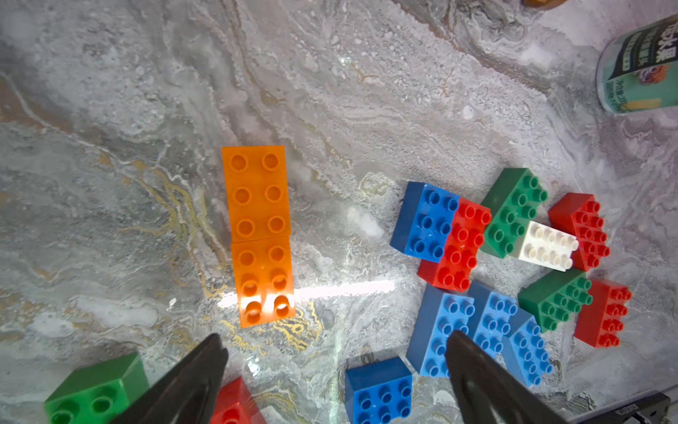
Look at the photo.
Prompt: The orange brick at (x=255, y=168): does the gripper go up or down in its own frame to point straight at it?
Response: up

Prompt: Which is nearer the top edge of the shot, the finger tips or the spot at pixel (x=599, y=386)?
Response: the finger tips

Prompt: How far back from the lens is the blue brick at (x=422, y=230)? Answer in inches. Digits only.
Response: 6

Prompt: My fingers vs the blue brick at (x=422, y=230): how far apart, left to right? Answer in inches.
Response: 2 right

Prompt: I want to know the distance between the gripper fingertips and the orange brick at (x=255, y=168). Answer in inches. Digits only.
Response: 3

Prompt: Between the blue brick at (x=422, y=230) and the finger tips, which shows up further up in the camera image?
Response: the blue brick at (x=422, y=230)

